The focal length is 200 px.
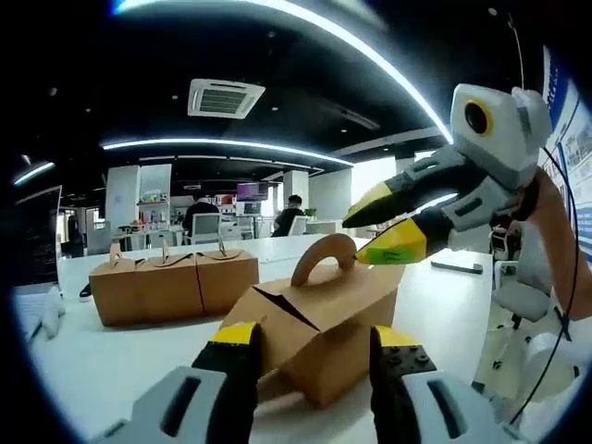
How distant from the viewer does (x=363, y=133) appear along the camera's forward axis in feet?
12.37

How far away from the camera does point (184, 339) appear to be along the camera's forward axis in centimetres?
18.2

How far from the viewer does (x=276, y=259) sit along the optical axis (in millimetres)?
641

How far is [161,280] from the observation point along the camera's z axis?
20.9 centimetres

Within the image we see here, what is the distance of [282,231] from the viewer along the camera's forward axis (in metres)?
2.69

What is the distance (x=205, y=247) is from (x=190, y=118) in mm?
2946

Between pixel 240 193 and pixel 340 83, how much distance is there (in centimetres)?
247.2

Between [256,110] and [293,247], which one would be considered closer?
[293,247]

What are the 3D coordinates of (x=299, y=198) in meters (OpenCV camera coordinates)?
(-0.168, -0.590, 2.884)

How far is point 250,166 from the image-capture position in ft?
16.99

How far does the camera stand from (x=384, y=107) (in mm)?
2664

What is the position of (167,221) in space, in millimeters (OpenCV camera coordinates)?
(-2729, -314, 3002)

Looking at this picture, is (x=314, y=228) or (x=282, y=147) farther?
(x=314, y=228)

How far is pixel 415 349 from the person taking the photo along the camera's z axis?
74mm

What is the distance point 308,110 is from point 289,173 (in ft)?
8.62

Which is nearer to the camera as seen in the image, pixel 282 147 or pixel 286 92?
pixel 286 92

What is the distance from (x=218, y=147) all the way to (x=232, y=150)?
1.266ft
